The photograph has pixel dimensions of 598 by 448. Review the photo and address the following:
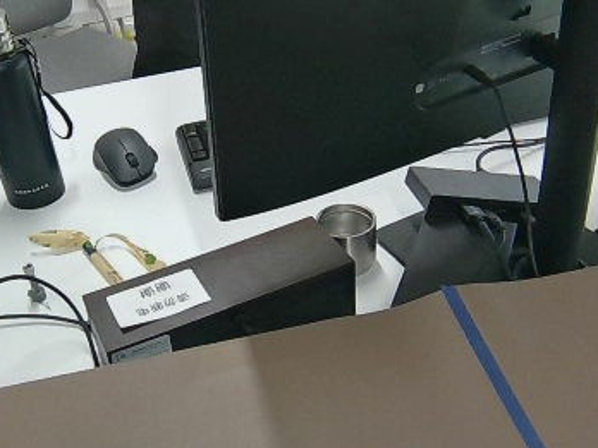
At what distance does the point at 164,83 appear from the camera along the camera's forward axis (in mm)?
1153

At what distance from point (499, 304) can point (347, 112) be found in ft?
0.599

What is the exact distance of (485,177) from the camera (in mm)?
815

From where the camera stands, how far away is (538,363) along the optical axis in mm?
542

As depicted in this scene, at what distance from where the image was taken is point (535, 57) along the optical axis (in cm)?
69.5

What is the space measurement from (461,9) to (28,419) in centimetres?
43.6

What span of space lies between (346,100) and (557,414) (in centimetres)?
26.9

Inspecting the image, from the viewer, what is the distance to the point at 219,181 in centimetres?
61.2

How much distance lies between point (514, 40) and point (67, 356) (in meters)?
0.472

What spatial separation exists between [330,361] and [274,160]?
16.5 centimetres

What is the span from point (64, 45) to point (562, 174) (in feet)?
5.582

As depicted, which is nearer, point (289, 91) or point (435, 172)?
point (289, 91)

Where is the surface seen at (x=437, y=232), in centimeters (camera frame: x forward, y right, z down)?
(75.8, 12.7, 0.8)

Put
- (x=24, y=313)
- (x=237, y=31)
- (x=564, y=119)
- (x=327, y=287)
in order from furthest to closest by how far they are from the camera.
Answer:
(x=24, y=313) → (x=327, y=287) → (x=564, y=119) → (x=237, y=31)

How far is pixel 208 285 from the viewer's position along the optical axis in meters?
0.679

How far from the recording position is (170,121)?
3.478 feet

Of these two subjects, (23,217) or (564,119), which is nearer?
(564,119)

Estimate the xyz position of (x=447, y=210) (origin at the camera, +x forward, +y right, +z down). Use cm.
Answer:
(77.3, 13.9, -1.3)

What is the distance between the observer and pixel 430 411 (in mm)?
514

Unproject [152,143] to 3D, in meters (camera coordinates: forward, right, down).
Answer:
(1.016, -0.189, -0.105)

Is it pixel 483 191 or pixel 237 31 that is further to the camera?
pixel 483 191

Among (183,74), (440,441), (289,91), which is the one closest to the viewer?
(440,441)

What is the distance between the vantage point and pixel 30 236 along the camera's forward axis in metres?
0.866
